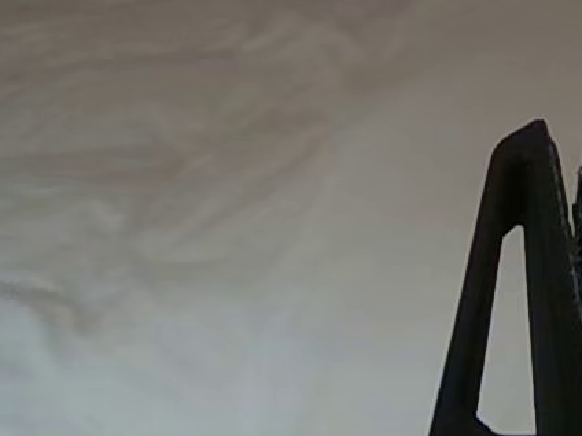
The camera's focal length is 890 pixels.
is the duvet @ column 176, row 119 further away than 820 mm from cam
Answer:
yes
Checking: how far is the spot at pixel column 331, row 54 from my camera right now, in millimeters? Tell me briefly.
Answer:
Estimated at 1156 mm.
Next: the spot at pixel column 383, row 299 or the spot at pixel column 220, row 265, which is closer to the camera? Tell me briefly.
Answer:
The spot at pixel column 383, row 299 is in front.
i need the depth for the spot at pixel column 187, row 47
(Unit: millimeters) Tell me briefly.
Answer:
The depth is 1351 mm.
Looking at this photo, what's the depth of the spot at pixel column 217, row 58, in millimeters? Tell me briefly.
Answer:
Roughly 1276 mm from the viewpoint.
Please tell me the depth of the spot at pixel column 32, row 124 as seen from the camera. (Unit: millimeters) Tell me briefly.
Answer:
About 1214 mm from the camera.
Is the spot at pixel column 438, row 102 at less than 500 mm from the camera?
Answer:
no
how far away is the spot at pixel column 187, row 47 from the duvet @ column 176, row 119
(Unit: millimeters) Tell me briefly.
Answer:
Around 245 mm.
